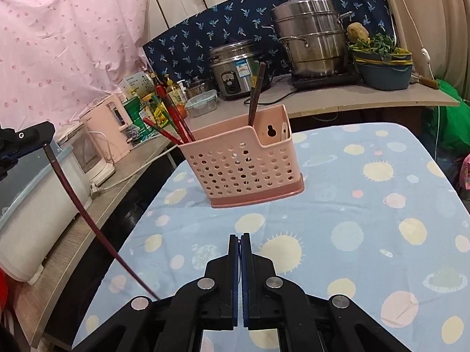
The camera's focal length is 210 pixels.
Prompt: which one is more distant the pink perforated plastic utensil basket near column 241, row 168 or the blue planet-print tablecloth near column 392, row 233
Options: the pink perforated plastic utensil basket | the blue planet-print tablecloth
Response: the pink perforated plastic utensil basket

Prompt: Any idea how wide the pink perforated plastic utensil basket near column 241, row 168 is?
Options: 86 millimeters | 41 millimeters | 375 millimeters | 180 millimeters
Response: 180 millimeters

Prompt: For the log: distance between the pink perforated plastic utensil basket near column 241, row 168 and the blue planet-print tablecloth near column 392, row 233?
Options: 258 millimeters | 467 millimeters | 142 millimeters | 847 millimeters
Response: 258 millimeters

